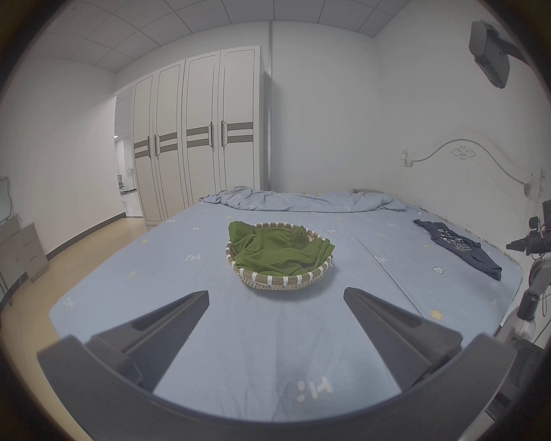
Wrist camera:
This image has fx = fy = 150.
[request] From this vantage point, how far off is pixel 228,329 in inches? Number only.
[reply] 9.0
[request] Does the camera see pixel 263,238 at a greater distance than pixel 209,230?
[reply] Nope
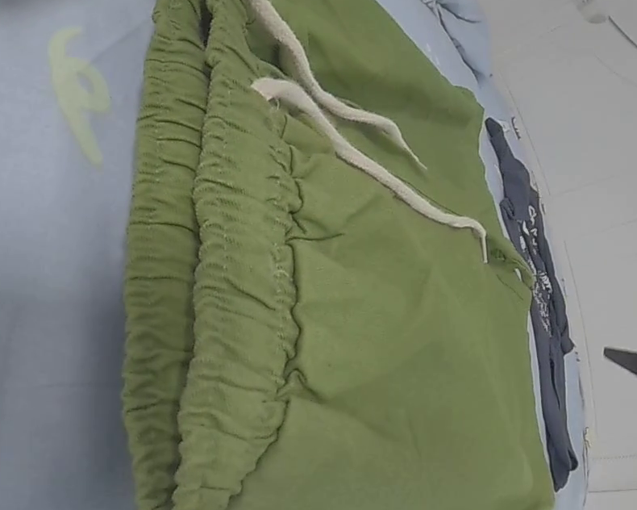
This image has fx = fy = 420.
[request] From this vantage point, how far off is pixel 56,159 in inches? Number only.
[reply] 4.0
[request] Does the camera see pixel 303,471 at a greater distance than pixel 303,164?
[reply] Nope
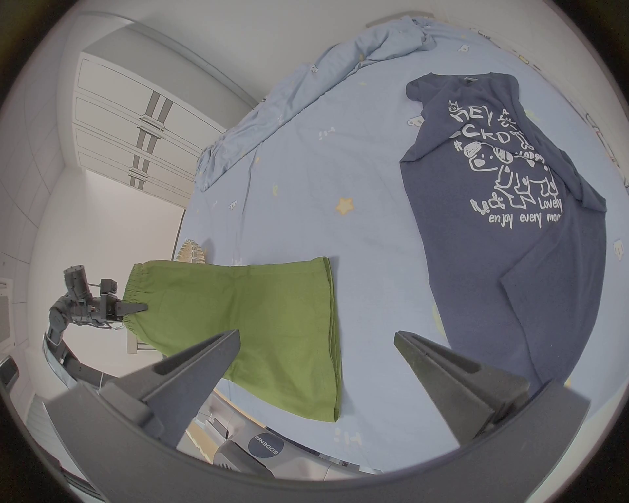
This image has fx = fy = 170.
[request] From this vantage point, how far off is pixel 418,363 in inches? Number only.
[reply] 2.5
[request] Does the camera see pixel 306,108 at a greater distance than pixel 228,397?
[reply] Yep
